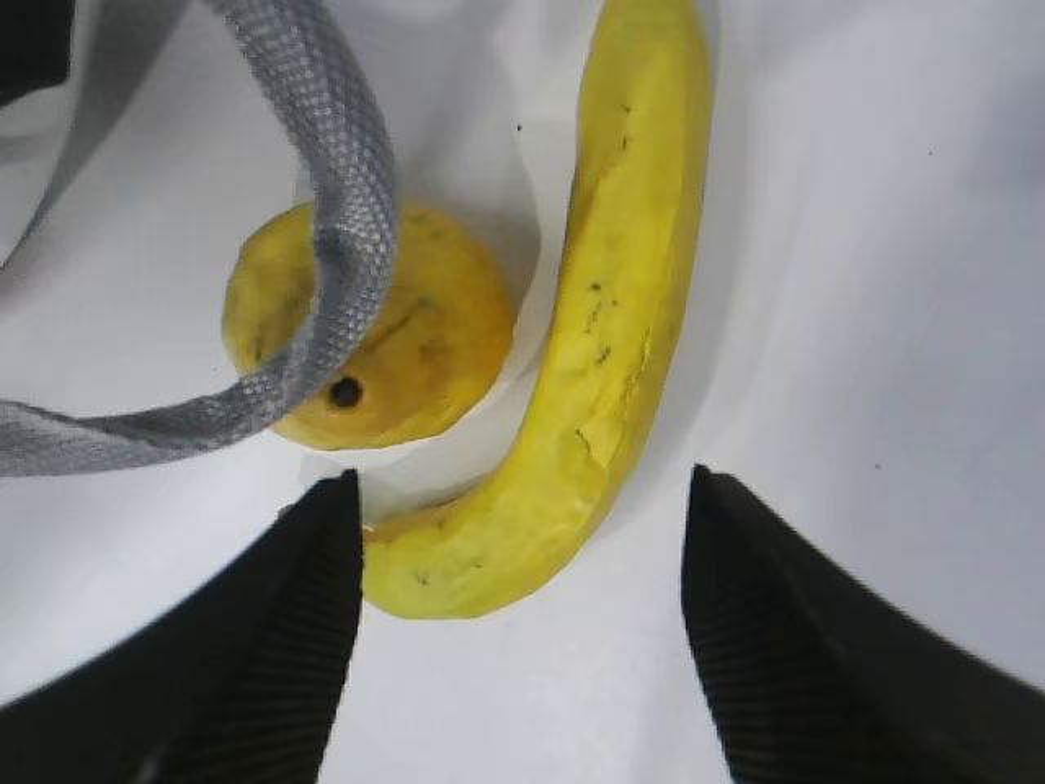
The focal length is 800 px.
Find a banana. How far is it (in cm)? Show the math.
Pixel: (466, 556)
Edges: (448, 616), (705, 43)
Apparent size = sqrt((705 - 448)^2 + (616 - 43)^2) = 628 px
Actual size: about 17.1 cm
Distance = focal length * actual size / apparent size = 800 * 17.1 / 628 = 21.8 cm
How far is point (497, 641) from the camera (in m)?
0.264
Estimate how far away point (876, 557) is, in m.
0.235
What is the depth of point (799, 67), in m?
0.221
